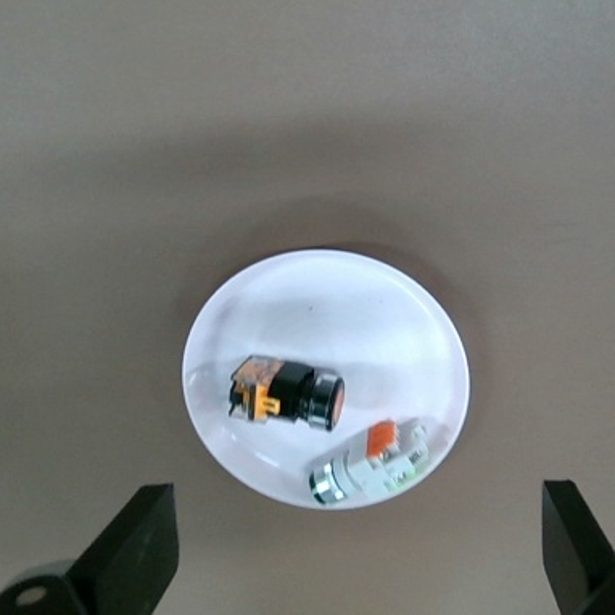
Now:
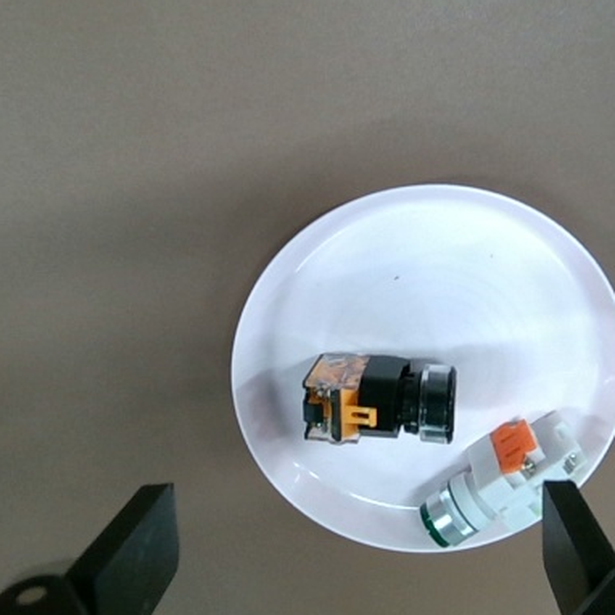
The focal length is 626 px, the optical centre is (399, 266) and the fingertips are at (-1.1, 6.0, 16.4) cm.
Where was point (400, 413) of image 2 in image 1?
[296, 406]
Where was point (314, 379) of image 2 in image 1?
[240, 374]
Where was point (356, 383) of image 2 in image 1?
[269, 382]
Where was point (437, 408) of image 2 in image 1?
[321, 406]
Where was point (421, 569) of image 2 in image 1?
[308, 519]
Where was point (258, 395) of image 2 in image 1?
[201, 379]
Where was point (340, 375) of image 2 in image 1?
[259, 374]
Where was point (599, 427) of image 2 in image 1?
[446, 433]
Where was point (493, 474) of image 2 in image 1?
[361, 457]
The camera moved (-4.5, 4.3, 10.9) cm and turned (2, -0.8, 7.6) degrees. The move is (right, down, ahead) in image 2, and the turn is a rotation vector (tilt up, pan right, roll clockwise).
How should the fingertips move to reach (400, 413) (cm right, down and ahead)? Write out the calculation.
In image 1: (296, 406)
Lens distortion: small
Without the rotation = (296, 406) rotated by (-2, 0.8, -7.6) degrees = (325, 441)
Parallax in x = 325 - 400 = -75 px
Pixels from centre = 325 - 399 = -74 px
Depth = (focal length * move right - pixels from centre * move ahead) / parallax = (626 * (-4.5) - (-74) * 10.9) / (-75) = (-2817 - (-806.6)) / (-75) = -2010.4 / (-75) = 26.8 cm
Right of the camera = (x - centre x) * depth / focal length = (400 - 399) * 26.8 / 626 = 0.0 cm
Down from the camera = (y - centre y) * depth / focal length = (413 - 266) * 26.8 / 626 = 6.3 cm
From the fingertips = (right, down, depth) - fingertips = (0.0, 6.3, 26.8) - (-1.1, 6.0, 16.4) = (1.1, 0.3, 10.4) cm
Between the fingers? no
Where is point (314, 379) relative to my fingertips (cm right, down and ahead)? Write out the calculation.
In image 1: (240, 374)
Lens distortion: small
Without the rotation = (240, 374) rotated by (-2, 0.8, -7.6) degrees = (265, 416)
Parallax in x = 265 - 314 = -49 px
Pixels from centre = 265 - 399 = -134 px
Depth = (focal length * move right - pixels from centre * move ahead) / parallax = (626 * (-4.5) - (-134) * 10.9) / (-49) = (-2817 - (-1460.6)) / (-49) = -1356.4 / (-49) = 27.7 cm
Right of the camera = (x - centre x) * depth / focal length = (314 - 399) * 27.7 / 626 = -3.8 cm
Down from the camera = (y - centre y) * depth / focal length = (379 - 266) * 27.7 / 626 = 5.0 cm
From the fingertips = (right, down, depth) - fingertips = (-3.8, 5.0, 27.7) - (-1.1, 6.0, 16.4) = (-2.7, -1.0, 11.3) cm
Between the fingers? no
